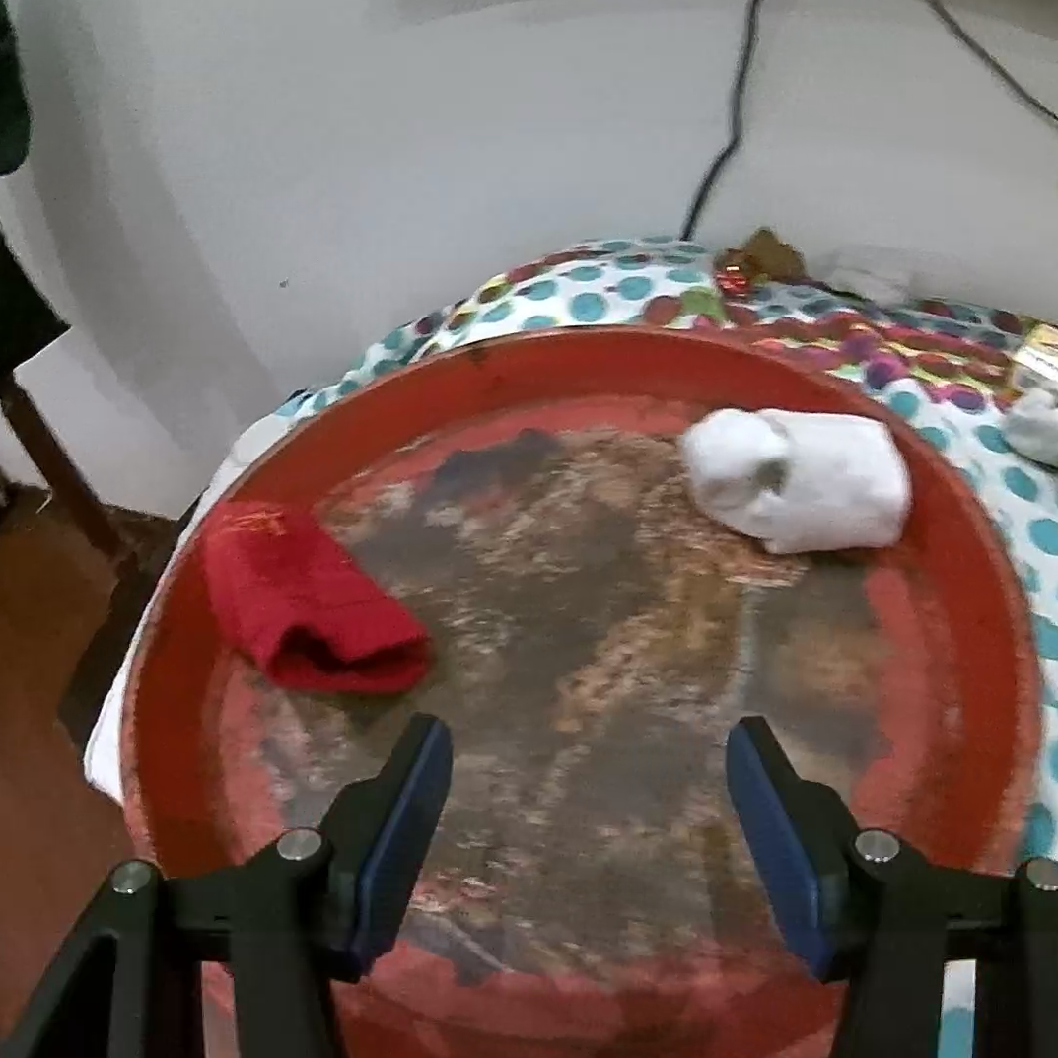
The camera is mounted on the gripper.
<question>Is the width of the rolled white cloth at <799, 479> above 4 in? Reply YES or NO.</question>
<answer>NO</answer>
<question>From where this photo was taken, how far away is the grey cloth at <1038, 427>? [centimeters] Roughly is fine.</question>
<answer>Somewhere near 25 cm.</answer>
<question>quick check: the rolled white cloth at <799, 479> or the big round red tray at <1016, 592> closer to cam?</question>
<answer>I'd say the big round red tray.</answer>
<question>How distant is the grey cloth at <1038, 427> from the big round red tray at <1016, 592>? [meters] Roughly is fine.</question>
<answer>Straight line: 0.15 m.</answer>
